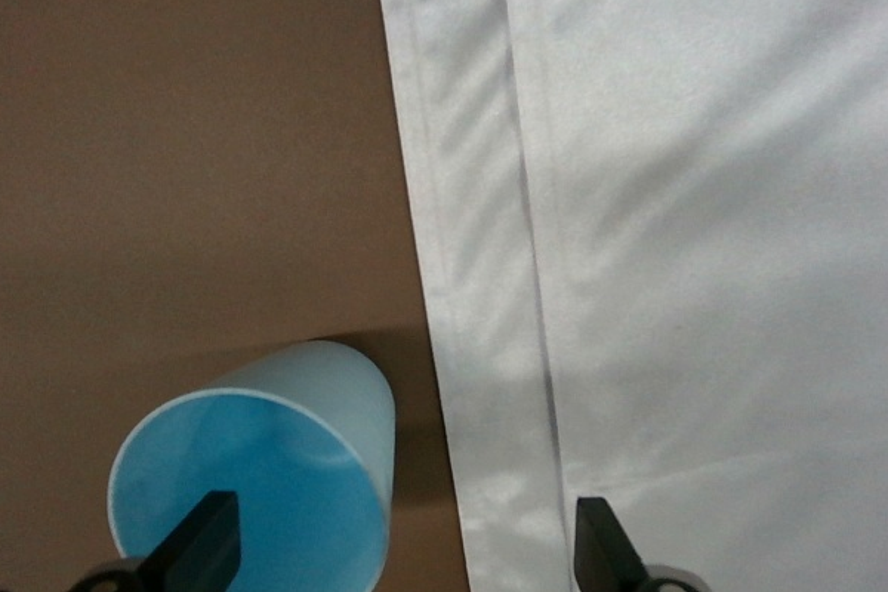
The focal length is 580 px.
Q1. Please estimate the fingertips' distance from the blue cup. Measure in centimeters. Answer in JSON.
A1. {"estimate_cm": 8.8}

Q2. how much further forward from the jaw tips to the white cloth at column 674, row 202
Measure in centimeters. Answer in JSON.
A2. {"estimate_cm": 5.1}

Q3. Figure out if the end effector must move up or down in its own image frame to point at the white cloth at column 674, row 202. Answer in JSON.
A3. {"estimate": "up"}

Q4. Should the hand be moved left or right to match up with the white cloth at column 674, row 202? Answer in JSON.
A4. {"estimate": "right"}

